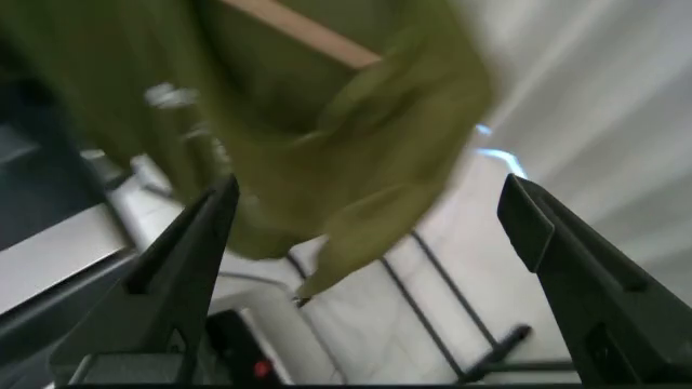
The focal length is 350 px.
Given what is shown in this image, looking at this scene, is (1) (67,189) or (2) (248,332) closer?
(1) (67,189)

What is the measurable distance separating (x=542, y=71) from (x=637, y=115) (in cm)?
28.7

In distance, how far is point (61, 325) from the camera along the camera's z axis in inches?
10.81

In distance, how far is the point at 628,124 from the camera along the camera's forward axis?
940mm

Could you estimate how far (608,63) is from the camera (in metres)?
0.927

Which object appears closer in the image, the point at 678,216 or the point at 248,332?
the point at 248,332

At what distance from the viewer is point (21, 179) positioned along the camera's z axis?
0.300 metres

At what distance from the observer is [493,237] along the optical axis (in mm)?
1185

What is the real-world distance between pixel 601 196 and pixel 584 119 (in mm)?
249

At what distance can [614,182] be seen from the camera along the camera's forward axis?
103.8 cm

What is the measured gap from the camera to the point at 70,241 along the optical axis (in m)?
0.282

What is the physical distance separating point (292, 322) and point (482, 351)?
0.610 meters

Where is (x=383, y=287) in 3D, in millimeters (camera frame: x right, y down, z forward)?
(120, 283, 1047)

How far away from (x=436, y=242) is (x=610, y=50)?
0.709 meters

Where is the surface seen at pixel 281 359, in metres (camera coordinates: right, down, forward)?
(-0.123, 0.331, 0.696)

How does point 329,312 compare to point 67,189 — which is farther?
point 329,312

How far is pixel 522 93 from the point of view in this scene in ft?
3.823

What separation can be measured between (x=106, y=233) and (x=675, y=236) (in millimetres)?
1276

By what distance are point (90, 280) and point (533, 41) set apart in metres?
1.246

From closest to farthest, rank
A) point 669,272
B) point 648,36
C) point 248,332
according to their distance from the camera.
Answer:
point 248,332 → point 648,36 → point 669,272

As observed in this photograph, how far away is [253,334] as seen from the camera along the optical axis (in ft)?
2.309

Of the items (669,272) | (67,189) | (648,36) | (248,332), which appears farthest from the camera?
(669,272)

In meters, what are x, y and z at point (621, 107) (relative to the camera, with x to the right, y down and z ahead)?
(0.754, -0.233, 0.937)
